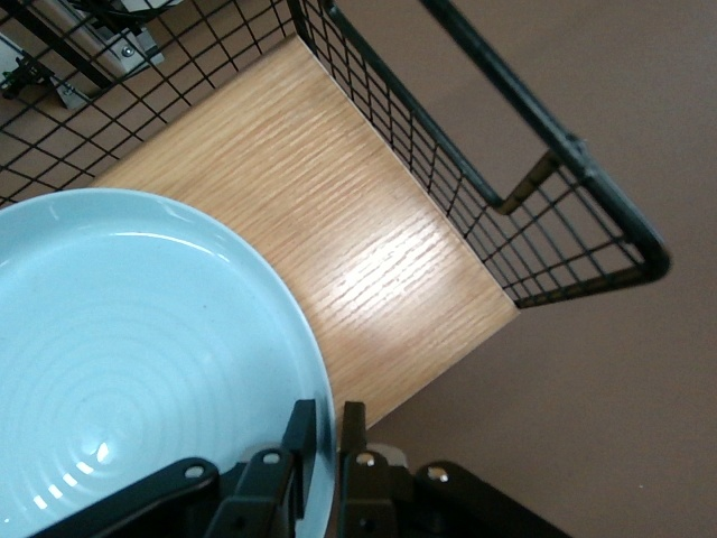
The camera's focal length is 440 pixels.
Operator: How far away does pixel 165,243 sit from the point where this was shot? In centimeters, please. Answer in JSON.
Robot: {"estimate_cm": 17.2}
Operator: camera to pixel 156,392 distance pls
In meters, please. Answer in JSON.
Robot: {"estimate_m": 0.168}
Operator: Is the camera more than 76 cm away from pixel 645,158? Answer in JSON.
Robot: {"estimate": false}
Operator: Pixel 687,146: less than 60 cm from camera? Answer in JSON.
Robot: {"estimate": true}
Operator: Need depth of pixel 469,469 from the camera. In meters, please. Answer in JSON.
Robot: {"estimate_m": 0.310}
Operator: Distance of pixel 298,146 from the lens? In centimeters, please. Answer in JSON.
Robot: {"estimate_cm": 18.1}
